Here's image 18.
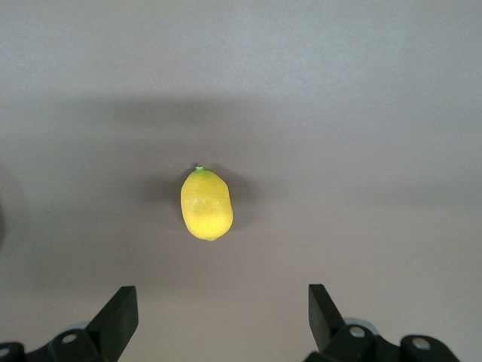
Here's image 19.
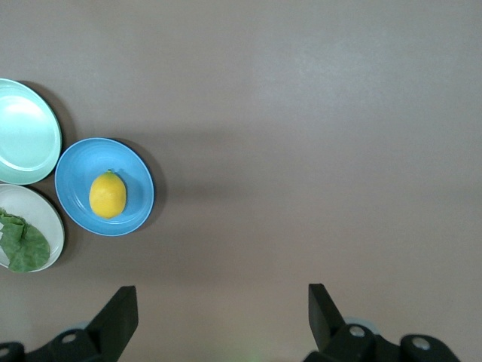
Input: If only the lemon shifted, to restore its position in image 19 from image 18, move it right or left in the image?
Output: left
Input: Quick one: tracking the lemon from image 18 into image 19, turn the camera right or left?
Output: left
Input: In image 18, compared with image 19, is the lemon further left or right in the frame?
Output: right
